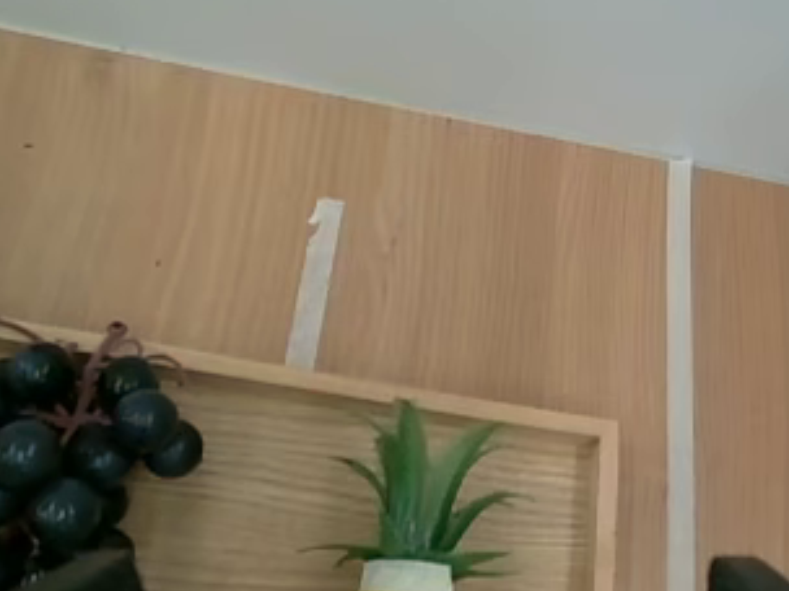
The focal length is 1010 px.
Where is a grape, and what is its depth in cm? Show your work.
Position in the image: (45, 470)
Edge pixels: (5, 427), (41, 481)
Span in the image = sqrt((41 - 5)**2 + (481 - 427)**2) = 65 px
Actual span ~ 2.0 cm
Depth = focal length * actual span / span in the image = 1010 * 2.0 / 65 = 31.1 cm
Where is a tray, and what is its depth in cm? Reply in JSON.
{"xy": [587, 470], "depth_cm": 41.0}
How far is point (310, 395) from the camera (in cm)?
38.9
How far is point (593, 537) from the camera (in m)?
0.39
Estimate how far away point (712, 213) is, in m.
0.49
